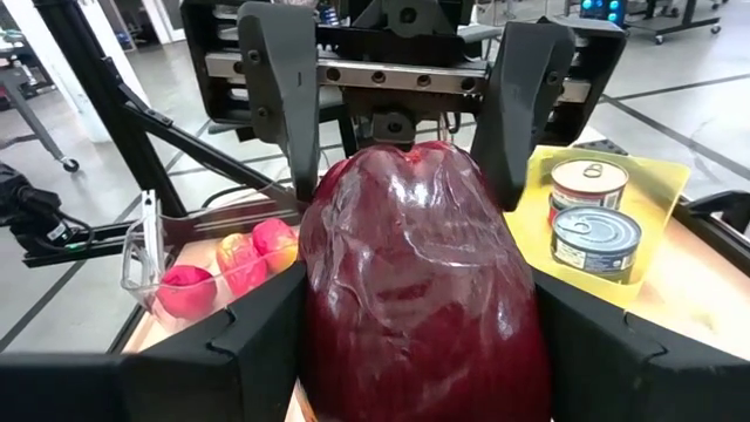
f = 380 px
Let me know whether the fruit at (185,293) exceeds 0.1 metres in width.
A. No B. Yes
A

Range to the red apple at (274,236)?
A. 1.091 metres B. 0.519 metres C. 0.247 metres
B

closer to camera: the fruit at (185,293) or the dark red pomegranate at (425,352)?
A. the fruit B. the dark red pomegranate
B

